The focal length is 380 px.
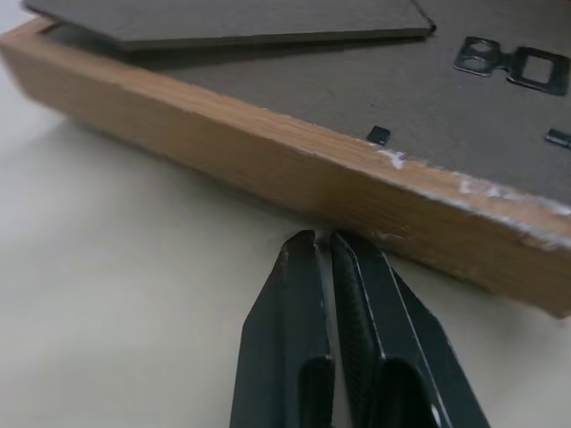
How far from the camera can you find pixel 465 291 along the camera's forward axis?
0.308 feet

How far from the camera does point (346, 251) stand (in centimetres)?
8.0

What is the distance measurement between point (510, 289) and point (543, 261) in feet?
0.035

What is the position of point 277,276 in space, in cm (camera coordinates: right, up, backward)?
(-0.1, -1.2, -7.3)

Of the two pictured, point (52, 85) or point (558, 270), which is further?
point (52, 85)

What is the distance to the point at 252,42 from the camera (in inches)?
4.20

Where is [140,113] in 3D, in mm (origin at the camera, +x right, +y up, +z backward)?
(-38, 26, -97)

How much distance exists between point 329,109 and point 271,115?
0.068 feet

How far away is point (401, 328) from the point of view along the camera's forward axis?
0.062 m

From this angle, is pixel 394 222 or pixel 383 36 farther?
pixel 383 36

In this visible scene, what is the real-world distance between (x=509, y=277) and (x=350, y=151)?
42 mm

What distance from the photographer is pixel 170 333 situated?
0.304 ft

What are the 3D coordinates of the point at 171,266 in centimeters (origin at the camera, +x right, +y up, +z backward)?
(-3.1, -1.5, -10.3)

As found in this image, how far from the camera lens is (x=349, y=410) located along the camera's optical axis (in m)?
0.075

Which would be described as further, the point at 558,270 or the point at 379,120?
the point at 379,120

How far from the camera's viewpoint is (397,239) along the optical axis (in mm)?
85

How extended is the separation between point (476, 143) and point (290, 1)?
7.7 centimetres

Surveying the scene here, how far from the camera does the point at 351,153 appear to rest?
80mm

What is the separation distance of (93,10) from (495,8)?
13.7 centimetres

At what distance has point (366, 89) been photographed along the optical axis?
0.106m

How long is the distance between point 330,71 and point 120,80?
2.27 inches
